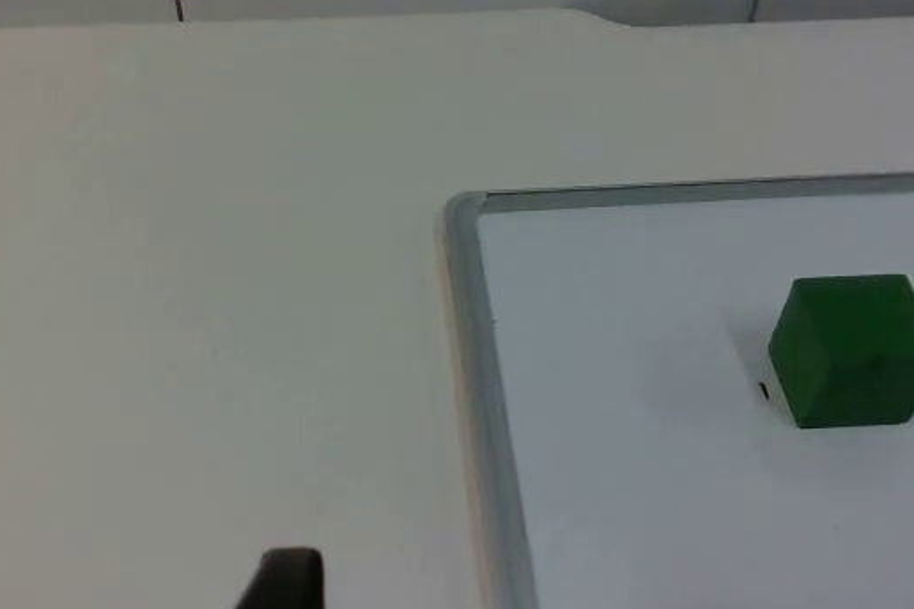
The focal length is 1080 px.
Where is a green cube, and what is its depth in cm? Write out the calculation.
Location: (840, 347)
Opposite edges: (841, 277), (841, 425)
Span in the image = 425 - 277 = 148 px
Real span ≈ 6.6 cm
Distance from the camera = focal length · real span / span in the image = 1080 · 6.6 / 148 = 48.2 cm
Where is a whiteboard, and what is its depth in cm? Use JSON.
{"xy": [704, 558], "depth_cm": 45.1}
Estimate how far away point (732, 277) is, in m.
0.56
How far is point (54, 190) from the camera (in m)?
0.62
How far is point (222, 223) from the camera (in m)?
0.60
